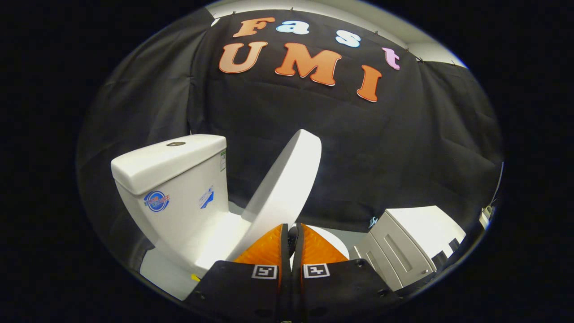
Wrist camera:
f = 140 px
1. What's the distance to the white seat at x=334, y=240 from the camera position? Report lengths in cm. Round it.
The camera sees the white seat at x=334, y=240 at a depth of 50 cm.
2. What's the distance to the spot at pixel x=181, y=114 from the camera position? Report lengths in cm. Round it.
The camera sees the spot at pixel x=181, y=114 at a depth of 84 cm.
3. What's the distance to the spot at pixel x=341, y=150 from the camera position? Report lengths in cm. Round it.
The camera sees the spot at pixel x=341, y=150 at a depth of 100 cm.
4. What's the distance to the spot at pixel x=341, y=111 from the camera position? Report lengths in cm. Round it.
The camera sees the spot at pixel x=341, y=111 at a depth of 89 cm.
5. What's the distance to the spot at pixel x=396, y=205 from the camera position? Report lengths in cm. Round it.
The camera sees the spot at pixel x=396, y=205 at a depth of 113 cm.
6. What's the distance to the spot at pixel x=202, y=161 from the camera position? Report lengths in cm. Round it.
The camera sees the spot at pixel x=202, y=161 at a depth of 33 cm.
